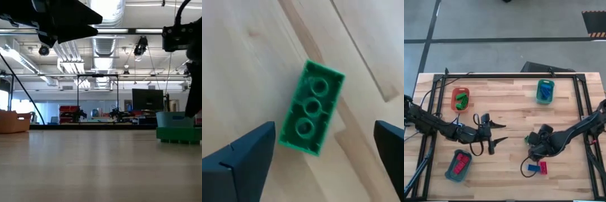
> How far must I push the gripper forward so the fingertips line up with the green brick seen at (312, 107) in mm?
27 mm
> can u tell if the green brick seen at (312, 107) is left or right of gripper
left
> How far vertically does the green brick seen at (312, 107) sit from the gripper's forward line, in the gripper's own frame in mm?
up by 3 mm
